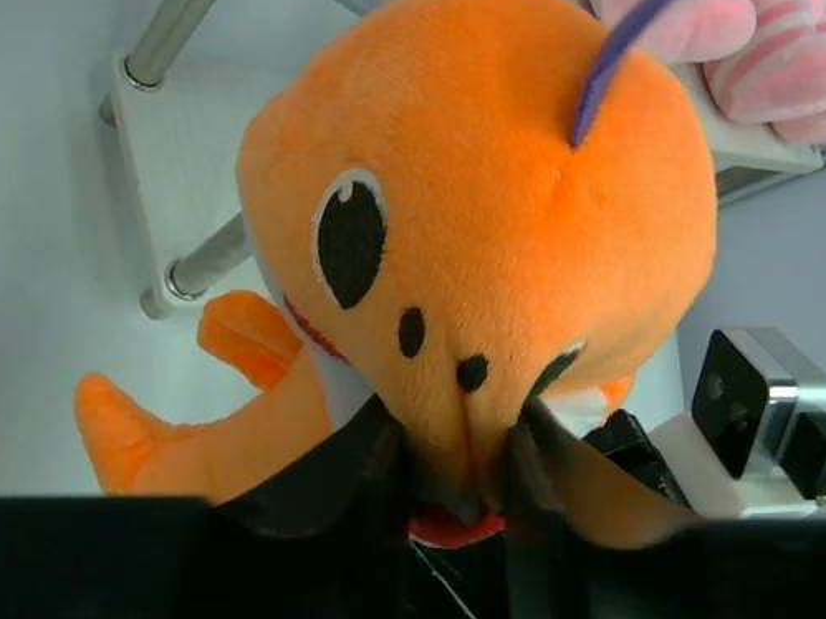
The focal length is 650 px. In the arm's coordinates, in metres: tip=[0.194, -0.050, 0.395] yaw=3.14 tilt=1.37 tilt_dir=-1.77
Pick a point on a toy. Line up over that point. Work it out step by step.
Toy: pixel (480, 219)
Where the gripper would land: (454, 386)
Gap right in the image ~ -0.031 m, after correcting for the viewing angle (in raw pixels, the point is right of the landing spot)
Gap up in the image ~ 0.013 m
Image right, in the arm's axes = (cos(yaw), sin(yaw)) = (cos(3.14), sin(3.14)) = (-1.000, 0.002)
Image up, in the arm's axes = (-sin(yaw), cos(yaw)) = (-0.002, -1.000)
Move = gap right * image right + gap up * image up = -0.031 * (-1.000, 0.002) + 0.013 * (-0.002, -1.000) = (0.031, -0.013) m
Target = tip + move = (0.194, -0.050) + (0.031, -0.013) = (0.225, -0.063) m
Distance to move = sqrt(0.031**2 + (-0.013)**2) = 0.034 m
Lined up to begin with (within 0.02 m)? 0.034 >= 0.02, so no
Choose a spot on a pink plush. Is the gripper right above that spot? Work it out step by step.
Pink plush: pixel (709, 22)
Where the gripper would land: (454, 386)
Gap right in the image ~ 0.156 m
Gap up in the image ~ 0.214 m
Image right, in the arm's axes = (cos(yaw), sin(yaw)) = (cos(3.14), sin(3.14)) = (-1.000, 0.002)
Image up, in the arm's axes = (-sin(yaw), cos(yaw)) = (-0.002, -1.000)
Move = gap right * image right + gap up * image up = 0.156 * (-1.000, 0.002) + 0.214 * (-0.002, -1.000) = (-0.156, -0.214) m
Target = tip + move = (0.194, -0.050) + (-0.156, -0.214) = (0.038, -0.264) m
Distance to move = sqrt((-0.156)**2 + (-0.214)**2) = 0.265 m
Lined up (within 0.02 m)? 0.265 >= 0.02, so no
